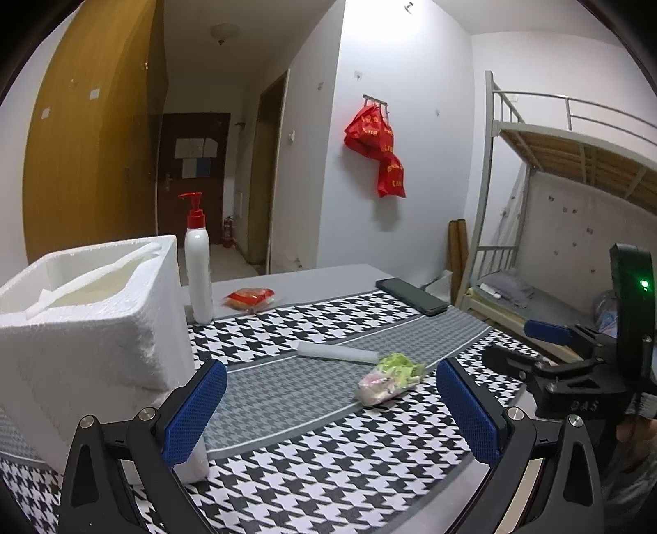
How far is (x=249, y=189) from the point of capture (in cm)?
262.7

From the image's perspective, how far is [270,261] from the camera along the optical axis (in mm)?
2233

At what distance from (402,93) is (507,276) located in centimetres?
149.1

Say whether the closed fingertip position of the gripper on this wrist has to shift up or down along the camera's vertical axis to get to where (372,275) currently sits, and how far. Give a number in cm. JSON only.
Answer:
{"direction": "up", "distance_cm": 6.2}

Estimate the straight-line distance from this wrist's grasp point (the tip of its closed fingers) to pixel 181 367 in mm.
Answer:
121

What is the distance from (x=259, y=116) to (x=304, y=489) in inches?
117.68

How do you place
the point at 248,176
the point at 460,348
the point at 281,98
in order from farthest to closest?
the point at 248,176, the point at 281,98, the point at 460,348

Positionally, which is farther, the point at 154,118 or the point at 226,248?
the point at 226,248

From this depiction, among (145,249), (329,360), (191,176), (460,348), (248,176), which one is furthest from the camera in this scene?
(191,176)

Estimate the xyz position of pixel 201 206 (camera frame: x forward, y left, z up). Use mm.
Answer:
(3249, 1891, 1165)

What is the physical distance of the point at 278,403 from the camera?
9.49 inches

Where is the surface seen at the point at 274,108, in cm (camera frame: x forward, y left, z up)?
(201.4, 55.5, 176.4)

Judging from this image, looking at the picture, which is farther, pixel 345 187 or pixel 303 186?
pixel 303 186

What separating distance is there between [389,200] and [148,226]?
2683 mm

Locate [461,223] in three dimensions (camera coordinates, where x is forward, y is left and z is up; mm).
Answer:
(2130, -1246, 598)

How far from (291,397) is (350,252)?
1428 millimetres

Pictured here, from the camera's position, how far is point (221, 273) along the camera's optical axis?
2.552 m

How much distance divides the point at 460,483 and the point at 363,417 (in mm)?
125

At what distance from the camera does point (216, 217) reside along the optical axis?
343.7cm

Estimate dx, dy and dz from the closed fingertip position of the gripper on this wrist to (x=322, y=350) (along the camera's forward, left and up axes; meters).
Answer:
(0.192, 0.010, -0.049)

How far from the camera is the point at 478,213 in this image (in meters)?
1.200

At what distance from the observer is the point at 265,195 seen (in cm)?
259.4

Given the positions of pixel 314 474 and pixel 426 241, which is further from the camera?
pixel 426 241

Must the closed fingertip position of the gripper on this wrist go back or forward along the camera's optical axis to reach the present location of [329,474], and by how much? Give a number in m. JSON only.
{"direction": "forward", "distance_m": 0.039}

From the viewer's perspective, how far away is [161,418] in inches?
2.45

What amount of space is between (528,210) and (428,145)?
1036 mm

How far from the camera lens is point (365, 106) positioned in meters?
1.259
